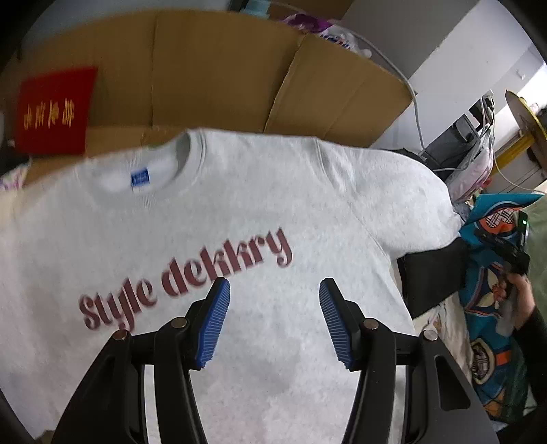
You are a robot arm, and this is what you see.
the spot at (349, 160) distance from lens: 319 millimeters.
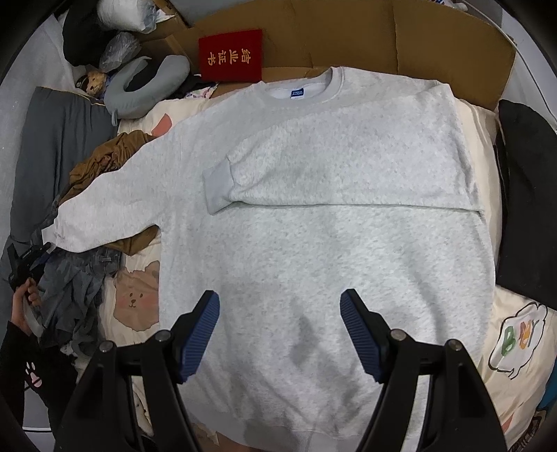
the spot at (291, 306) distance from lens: 285 millimeters.
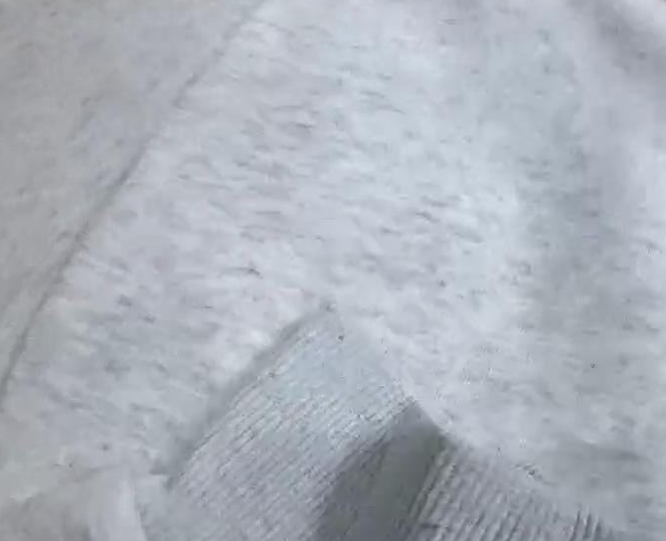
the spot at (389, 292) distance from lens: 149 millimeters.
